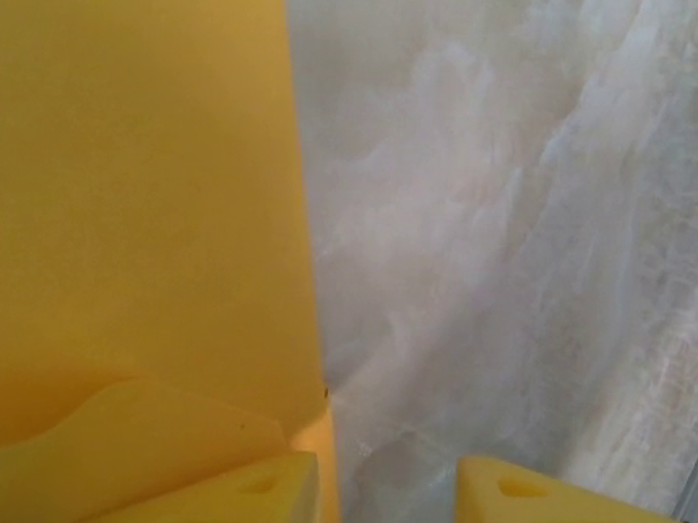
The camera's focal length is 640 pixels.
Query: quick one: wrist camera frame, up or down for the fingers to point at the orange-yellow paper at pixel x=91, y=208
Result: Up
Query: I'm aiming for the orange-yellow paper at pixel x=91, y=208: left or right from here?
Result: Left
